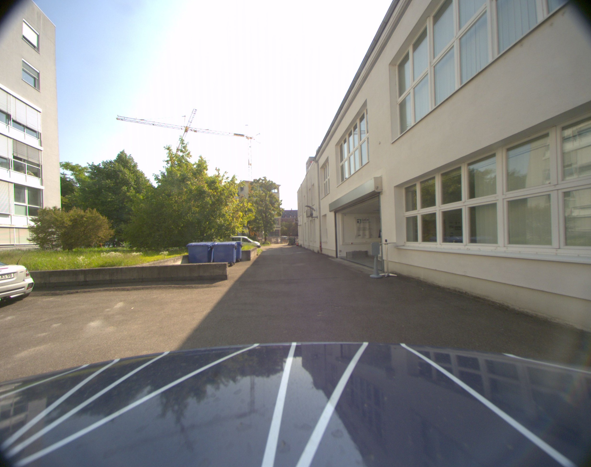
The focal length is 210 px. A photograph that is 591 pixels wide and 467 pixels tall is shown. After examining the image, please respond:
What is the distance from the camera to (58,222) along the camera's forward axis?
43.6 ft

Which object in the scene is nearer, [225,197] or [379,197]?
[379,197]

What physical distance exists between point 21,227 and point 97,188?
12245 millimetres

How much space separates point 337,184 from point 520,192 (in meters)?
10.1

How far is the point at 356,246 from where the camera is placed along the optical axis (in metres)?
14.6

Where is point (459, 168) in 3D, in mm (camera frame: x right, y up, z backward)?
(3939, 1548, -5116)

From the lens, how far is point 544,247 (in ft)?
12.5

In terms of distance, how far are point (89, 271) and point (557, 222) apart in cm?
1170

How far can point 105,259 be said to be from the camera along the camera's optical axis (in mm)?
7701

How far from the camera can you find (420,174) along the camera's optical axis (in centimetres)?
604

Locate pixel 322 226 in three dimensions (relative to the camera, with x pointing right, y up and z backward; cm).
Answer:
(236, 64, -1858)

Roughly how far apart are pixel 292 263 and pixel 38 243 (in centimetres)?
1603

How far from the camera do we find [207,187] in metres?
15.3

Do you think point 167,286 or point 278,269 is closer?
point 167,286

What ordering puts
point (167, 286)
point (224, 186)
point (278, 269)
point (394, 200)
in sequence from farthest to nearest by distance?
point (224, 186)
point (278, 269)
point (394, 200)
point (167, 286)

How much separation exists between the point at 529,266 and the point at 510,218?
3.28ft

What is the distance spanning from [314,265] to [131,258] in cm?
864

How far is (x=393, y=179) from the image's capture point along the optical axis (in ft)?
24.2

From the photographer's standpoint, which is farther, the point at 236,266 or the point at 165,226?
the point at 165,226

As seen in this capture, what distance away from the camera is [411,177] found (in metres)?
6.39

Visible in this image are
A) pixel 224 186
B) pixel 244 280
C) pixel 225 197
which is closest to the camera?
pixel 244 280

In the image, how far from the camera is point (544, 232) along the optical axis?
3.79 m

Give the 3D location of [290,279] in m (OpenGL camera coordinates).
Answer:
(-0.21, -1.77, -8.16)
